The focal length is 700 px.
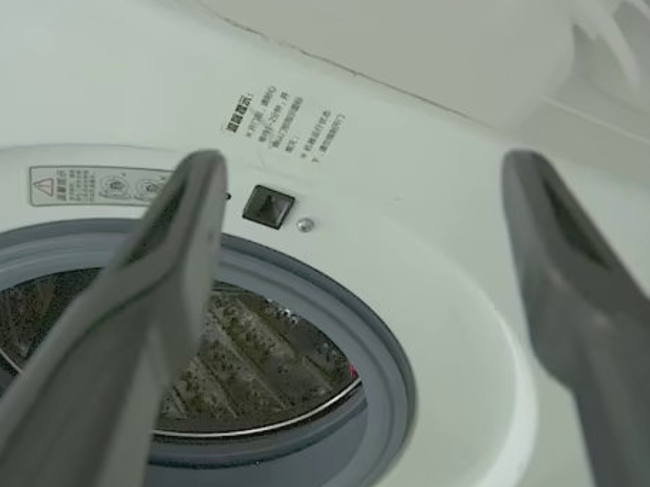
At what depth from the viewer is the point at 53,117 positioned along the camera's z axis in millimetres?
318

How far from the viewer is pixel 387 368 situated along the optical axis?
1.538 feet

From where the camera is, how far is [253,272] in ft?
1.343

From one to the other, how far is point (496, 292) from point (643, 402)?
32.4 cm

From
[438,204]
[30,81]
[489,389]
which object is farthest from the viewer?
[489,389]

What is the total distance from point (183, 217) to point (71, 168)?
28.9cm

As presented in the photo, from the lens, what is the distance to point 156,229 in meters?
0.096

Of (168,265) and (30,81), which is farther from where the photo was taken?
(30,81)

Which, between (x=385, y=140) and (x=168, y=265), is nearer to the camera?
(x=168, y=265)

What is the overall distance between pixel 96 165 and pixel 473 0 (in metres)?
0.264

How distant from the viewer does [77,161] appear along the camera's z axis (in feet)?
1.181

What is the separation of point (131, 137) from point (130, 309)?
25.6 centimetres

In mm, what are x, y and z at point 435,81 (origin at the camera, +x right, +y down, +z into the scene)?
(53, -77, 331)

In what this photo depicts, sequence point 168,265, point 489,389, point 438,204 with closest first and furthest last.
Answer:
point 168,265, point 438,204, point 489,389

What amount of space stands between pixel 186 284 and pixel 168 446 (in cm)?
62.5

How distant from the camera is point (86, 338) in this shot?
80mm

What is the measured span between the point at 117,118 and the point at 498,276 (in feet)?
0.693

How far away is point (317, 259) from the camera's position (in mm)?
407

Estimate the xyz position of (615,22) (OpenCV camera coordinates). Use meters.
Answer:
(0.257, -0.195, 0.597)

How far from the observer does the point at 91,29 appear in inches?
11.33

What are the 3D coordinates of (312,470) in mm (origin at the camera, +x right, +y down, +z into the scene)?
(-10, 180, 600)

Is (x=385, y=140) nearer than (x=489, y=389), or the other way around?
(x=385, y=140)

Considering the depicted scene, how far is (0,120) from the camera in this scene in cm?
32.0
